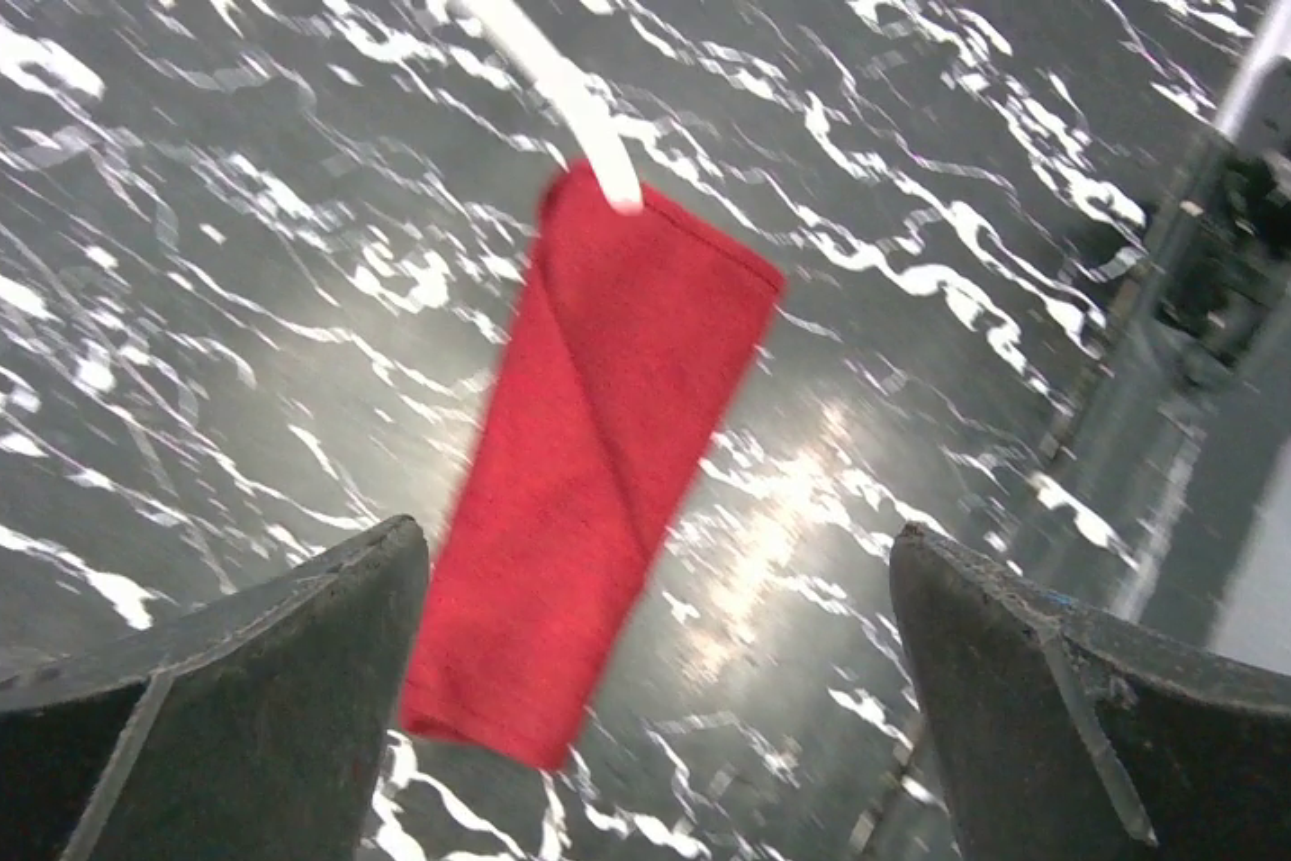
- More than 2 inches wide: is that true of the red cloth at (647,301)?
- yes
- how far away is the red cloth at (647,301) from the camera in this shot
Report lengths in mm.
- 367 millimetres
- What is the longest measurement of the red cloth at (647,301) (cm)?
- 25.3 centimetres
